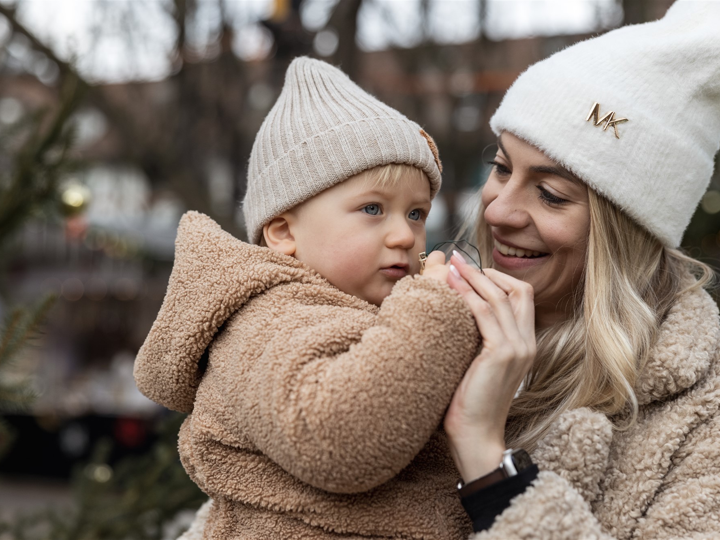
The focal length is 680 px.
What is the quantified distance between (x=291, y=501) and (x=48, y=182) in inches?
68.5

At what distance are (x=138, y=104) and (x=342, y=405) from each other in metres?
5.09

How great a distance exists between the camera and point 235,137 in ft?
18.4

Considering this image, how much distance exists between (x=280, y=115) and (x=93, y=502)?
2.16 meters

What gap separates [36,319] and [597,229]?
1.68 m

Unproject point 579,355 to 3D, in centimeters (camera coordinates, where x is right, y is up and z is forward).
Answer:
(58, -22, 177)

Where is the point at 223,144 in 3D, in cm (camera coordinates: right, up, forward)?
(-115, 106, 578)

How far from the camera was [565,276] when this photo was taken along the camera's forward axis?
1906mm

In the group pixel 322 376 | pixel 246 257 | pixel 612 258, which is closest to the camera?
pixel 322 376

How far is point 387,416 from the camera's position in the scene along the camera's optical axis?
121 cm

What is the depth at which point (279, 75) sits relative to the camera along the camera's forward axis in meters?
5.42

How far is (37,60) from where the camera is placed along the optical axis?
4083 millimetres

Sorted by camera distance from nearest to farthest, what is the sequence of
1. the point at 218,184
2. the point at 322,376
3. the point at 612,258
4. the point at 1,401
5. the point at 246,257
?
the point at 322,376 → the point at 246,257 → the point at 612,258 → the point at 1,401 → the point at 218,184

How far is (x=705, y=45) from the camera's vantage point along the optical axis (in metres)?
1.71

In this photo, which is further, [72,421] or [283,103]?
[72,421]

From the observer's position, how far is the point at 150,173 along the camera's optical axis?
5.34 meters

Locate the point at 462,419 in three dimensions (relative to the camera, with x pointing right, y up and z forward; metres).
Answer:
(0.20, -0.30, 1.35)

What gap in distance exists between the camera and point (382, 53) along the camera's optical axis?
6188 millimetres

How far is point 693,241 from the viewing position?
4.36 meters

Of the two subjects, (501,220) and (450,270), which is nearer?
(450,270)

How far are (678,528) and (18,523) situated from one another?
280 centimetres

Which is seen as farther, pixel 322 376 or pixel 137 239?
pixel 137 239

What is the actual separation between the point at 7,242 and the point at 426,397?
2.08m
